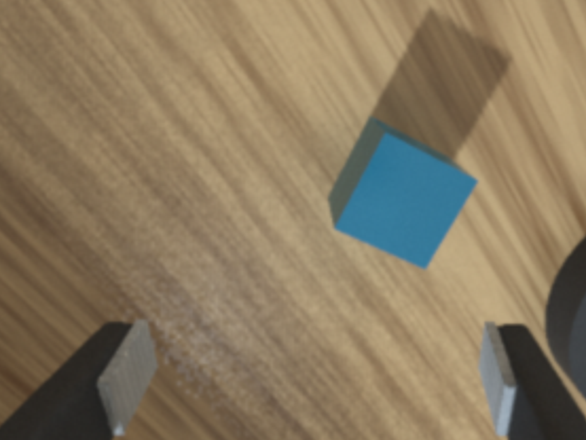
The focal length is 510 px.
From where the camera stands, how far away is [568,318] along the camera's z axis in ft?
0.690

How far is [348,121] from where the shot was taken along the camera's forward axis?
202mm

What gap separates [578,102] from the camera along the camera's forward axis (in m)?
0.198

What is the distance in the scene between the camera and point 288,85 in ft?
0.649

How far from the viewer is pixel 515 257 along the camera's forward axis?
8.72 inches

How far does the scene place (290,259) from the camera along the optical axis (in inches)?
8.75

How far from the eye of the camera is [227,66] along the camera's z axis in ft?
0.643

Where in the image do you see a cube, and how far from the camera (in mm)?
[398,193], 173 mm
